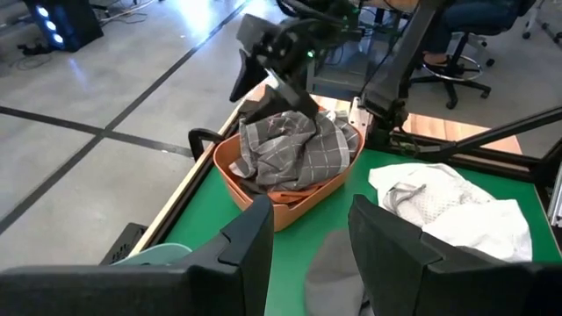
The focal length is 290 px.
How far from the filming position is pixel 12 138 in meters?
1.95

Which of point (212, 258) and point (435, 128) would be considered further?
point (435, 128)

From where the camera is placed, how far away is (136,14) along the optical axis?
3.47 m

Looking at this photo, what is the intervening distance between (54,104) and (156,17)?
175.5cm

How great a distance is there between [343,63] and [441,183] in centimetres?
211.3

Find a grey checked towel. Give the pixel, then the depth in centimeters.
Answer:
[294, 149], 49.9 centimeters

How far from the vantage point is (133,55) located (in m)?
2.75

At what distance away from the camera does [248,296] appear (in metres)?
0.07

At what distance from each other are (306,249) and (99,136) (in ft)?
6.52

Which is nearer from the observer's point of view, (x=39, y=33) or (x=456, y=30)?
(x=456, y=30)

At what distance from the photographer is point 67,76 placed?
97.98 inches

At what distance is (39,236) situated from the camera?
1.44 metres

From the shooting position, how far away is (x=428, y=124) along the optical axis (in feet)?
2.61

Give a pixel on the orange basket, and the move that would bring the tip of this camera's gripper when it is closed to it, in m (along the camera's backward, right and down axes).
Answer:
[293,213], offset (-0.416, 0.008, 0.079)

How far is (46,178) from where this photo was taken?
1.71m

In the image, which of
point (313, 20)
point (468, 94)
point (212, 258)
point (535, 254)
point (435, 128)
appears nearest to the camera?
point (212, 258)

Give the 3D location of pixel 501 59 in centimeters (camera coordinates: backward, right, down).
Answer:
(-276.2, 214.3, -99.9)

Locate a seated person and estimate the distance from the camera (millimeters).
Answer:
(467, 13), 1799 millimeters

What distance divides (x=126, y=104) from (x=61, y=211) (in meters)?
0.99

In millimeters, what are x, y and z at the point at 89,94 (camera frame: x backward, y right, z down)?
(-2305, -1594, -545)
